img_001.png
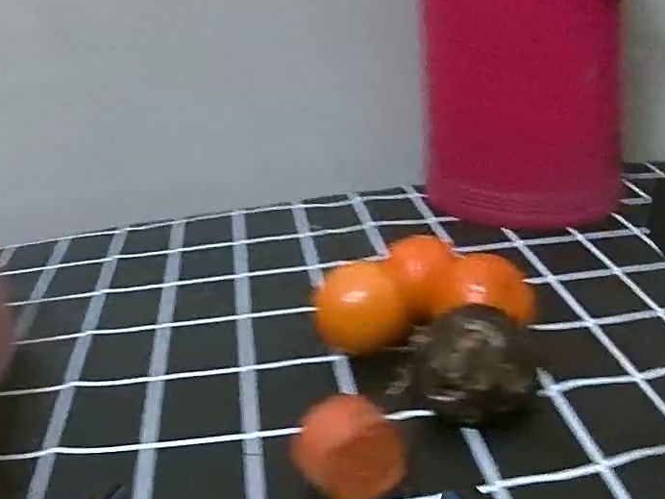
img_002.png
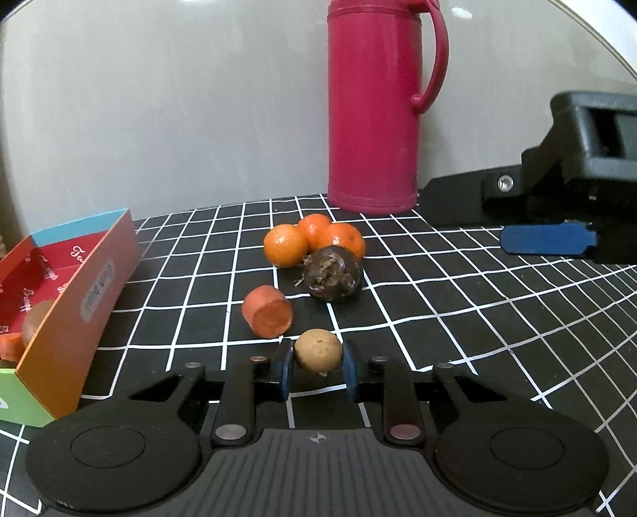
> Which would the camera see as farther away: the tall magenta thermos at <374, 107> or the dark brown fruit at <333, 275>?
The tall magenta thermos.
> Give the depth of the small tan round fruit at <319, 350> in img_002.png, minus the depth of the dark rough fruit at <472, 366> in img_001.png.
-108 mm.
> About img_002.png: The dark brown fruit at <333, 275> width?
43 mm.
